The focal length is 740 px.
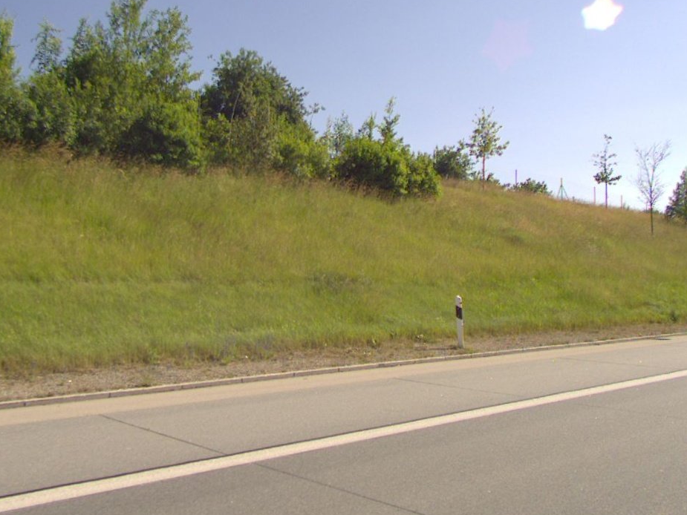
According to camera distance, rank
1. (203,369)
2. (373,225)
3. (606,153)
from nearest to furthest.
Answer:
(203,369)
(373,225)
(606,153)

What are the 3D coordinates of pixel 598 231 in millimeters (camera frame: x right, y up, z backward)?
(11837, 1182, -35863)

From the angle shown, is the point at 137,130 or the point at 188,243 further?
the point at 137,130

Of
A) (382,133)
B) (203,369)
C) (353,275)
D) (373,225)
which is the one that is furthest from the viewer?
(382,133)

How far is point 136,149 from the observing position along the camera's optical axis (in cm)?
2116

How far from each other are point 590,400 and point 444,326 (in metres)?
8.00

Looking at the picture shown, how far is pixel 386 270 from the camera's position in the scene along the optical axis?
792 inches

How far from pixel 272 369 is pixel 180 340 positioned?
1.70 metres

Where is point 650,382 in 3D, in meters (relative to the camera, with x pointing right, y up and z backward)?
(4.48, -1.78, -11.33)

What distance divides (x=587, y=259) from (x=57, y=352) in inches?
912

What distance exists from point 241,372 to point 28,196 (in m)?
7.67

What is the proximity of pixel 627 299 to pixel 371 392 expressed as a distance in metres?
18.3

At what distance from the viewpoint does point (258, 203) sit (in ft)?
71.6

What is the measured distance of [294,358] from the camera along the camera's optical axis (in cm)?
1325

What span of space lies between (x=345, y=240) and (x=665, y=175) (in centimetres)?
2950

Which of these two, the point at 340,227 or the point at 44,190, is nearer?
the point at 44,190

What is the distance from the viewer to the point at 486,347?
16.4 metres

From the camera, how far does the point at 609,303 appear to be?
2448 cm

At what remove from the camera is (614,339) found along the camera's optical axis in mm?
20058

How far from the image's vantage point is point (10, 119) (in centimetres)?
1845

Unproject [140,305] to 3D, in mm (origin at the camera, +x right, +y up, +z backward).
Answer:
(-3707, -845, -13147)

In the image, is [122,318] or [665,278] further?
[665,278]

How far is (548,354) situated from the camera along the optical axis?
15.6 metres
